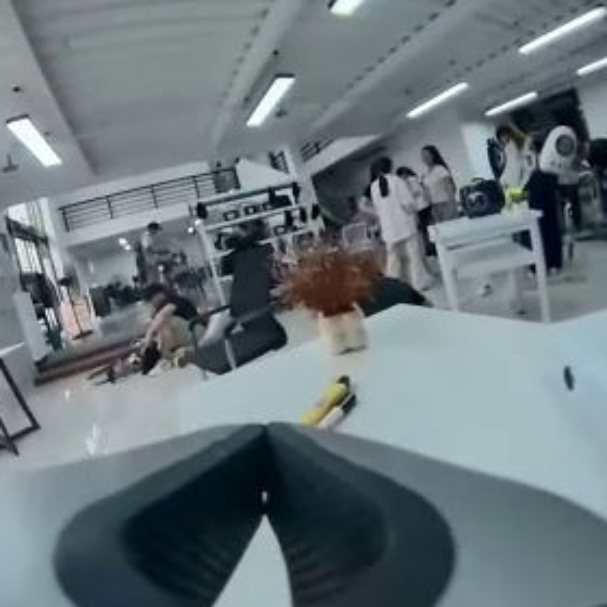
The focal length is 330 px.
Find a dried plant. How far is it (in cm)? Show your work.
Pixel: (332, 278)
Opposite edges: (297, 267), (367, 294)
Span in pixels = sqrt((367 - 297)**2 + (294 - 267)**2) = 75 px
Actual span ~ 14.8 cm
Distance = focal length * actual span / span in pixels = 330 * 14.8 / 75 = 65.1 cm
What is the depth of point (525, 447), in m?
0.254
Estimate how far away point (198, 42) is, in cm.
266.7
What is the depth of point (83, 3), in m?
1.755
